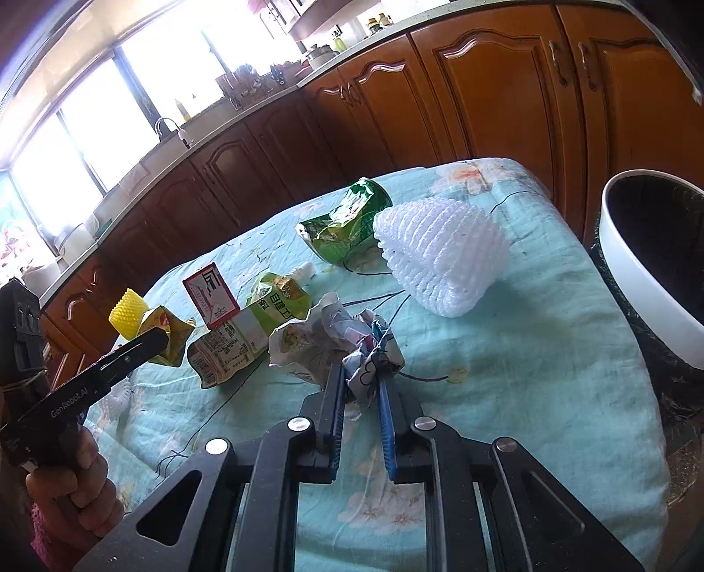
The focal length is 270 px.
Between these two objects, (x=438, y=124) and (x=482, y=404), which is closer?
(x=482, y=404)

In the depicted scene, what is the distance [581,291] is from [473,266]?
0.077m

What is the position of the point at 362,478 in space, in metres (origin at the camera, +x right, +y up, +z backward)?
(0.003, -0.091, -0.118)

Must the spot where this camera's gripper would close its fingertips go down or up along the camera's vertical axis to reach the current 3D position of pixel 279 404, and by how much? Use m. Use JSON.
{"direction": "down", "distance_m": 0.035}

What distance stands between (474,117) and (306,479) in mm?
858

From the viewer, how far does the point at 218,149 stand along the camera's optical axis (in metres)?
1.102

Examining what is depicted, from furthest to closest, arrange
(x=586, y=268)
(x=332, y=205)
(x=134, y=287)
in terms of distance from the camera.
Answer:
1. (x=134, y=287)
2. (x=332, y=205)
3. (x=586, y=268)

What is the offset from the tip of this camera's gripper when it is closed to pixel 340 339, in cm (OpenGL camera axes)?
(-0.9, 1.8, -0.3)

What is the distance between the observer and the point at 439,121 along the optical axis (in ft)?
2.324

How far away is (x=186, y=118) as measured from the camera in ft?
4.050

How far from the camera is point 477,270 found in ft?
0.419

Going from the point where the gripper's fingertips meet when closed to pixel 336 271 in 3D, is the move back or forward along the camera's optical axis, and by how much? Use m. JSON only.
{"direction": "forward", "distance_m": 0.121}

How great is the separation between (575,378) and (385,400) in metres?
0.099

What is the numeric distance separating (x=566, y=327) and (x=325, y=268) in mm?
211

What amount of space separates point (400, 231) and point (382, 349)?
7.0 cm

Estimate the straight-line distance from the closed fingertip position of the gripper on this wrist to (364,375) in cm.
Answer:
1.9

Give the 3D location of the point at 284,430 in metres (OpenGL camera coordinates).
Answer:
(-0.022, -0.038, -0.071)

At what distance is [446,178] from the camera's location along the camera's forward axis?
27.8 cm

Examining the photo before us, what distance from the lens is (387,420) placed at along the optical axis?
80 millimetres

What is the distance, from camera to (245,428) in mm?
173

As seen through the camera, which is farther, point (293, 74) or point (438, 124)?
point (293, 74)

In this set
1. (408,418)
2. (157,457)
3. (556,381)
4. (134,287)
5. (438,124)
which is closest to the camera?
(408,418)

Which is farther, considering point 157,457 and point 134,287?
point 134,287

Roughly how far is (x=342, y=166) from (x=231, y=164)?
0.636 metres

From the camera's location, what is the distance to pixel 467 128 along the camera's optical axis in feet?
2.123

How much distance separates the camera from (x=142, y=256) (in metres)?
1.108

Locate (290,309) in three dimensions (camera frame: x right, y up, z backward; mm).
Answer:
(-58, -7, -232)
